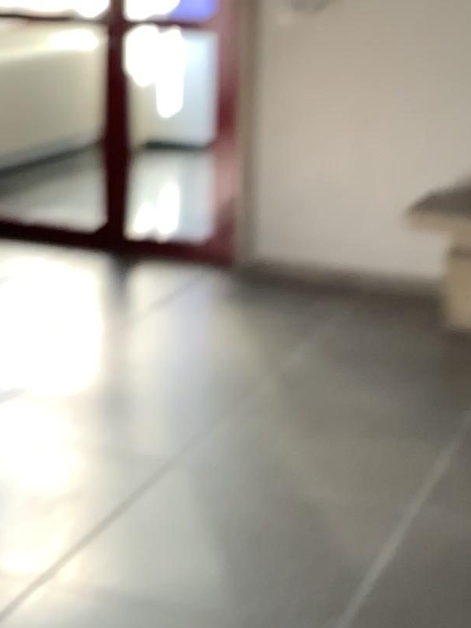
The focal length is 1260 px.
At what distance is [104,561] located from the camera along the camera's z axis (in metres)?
3.01

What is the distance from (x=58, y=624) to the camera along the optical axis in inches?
108

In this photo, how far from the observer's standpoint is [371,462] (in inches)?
140

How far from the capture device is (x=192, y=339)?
460 cm

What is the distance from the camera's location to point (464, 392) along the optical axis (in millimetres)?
4117

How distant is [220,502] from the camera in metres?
3.30

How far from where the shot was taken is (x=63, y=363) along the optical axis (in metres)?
4.31
